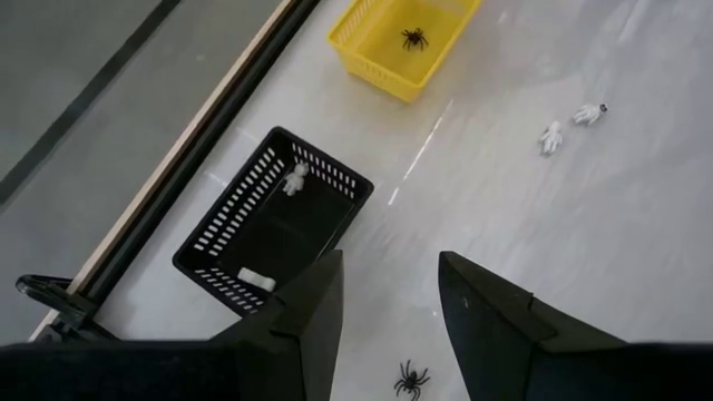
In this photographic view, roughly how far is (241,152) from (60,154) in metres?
1.471

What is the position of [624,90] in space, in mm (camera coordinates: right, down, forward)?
(290, -125, 391)

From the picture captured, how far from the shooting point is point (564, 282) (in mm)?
343

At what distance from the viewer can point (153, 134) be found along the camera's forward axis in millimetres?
1400

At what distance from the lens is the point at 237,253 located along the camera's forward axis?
361 mm

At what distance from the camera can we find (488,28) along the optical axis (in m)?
0.422

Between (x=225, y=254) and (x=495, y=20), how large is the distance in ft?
1.323

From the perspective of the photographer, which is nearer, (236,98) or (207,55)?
(236,98)

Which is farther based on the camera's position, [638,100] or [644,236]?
[638,100]

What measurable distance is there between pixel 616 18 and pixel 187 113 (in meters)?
1.401

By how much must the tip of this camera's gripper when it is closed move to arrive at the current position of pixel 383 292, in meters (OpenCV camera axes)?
(0.013, 0.066, 0.240)

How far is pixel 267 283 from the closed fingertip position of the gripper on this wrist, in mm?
259

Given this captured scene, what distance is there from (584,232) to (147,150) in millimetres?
1479

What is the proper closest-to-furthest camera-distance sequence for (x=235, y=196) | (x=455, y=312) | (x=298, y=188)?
(x=455, y=312) → (x=235, y=196) → (x=298, y=188)

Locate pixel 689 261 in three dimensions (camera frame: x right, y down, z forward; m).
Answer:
(0.315, 0.054, 0.341)

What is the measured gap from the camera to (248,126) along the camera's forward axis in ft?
1.326

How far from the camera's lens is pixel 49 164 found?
1404mm

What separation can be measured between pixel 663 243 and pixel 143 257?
51.9cm

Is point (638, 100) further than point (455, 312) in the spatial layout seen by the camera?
Yes

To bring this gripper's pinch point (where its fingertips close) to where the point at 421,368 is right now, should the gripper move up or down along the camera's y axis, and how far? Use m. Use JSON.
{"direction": "down", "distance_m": 0.131}

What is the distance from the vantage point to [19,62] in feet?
5.084

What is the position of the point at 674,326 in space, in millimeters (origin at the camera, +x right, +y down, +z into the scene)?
(288, 112, 327)

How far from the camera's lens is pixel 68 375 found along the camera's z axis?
36 mm

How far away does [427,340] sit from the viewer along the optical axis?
1.101 feet

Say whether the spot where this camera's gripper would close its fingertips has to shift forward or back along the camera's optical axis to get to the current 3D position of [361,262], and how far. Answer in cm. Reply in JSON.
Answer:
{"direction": "forward", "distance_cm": 24.9}

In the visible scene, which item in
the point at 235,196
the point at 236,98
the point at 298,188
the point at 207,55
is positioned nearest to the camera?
the point at 235,196

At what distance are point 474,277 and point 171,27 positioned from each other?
6.128 ft
